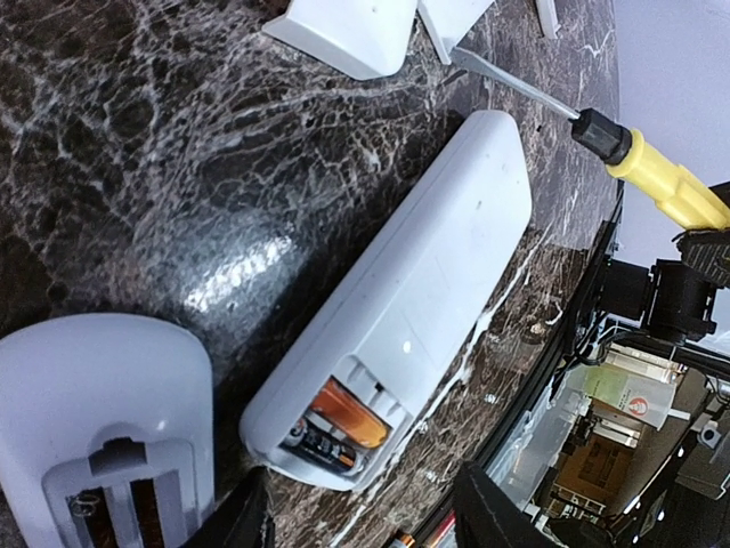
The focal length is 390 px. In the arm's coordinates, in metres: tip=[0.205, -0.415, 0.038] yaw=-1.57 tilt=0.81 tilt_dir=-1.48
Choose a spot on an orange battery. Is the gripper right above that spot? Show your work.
Orange battery: pixel (335, 404)
Spot straight below the gripper: (336, 463)
Error right in the picture: about 0.001 m
Error up in the picture: about 0.021 m
Picture right, in the arm's axes = (cos(yaw), sin(yaw)) = (cos(-1.57), sin(-1.57)) = (0.001, -1.000)
Picture up, in the arm's axes = (-sin(yaw), cos(yaw)) = (1.000, 0.001)
Move = error right * picture right + error up * picture up = 0.001 * (0.001, -1.000) + 0.021 * (1.000, 0.001) = (0.021, -0.001) m
Target = tip + move = (0.205, -0.415) + (0.021, -0.001) = (0.226, -0.416) m
Distance to move = sqrt(0.021^2 + (-0.001)^2) = 0.021 m
Lined up (within 0.02 m)? 0.021 >= 0.02, so no
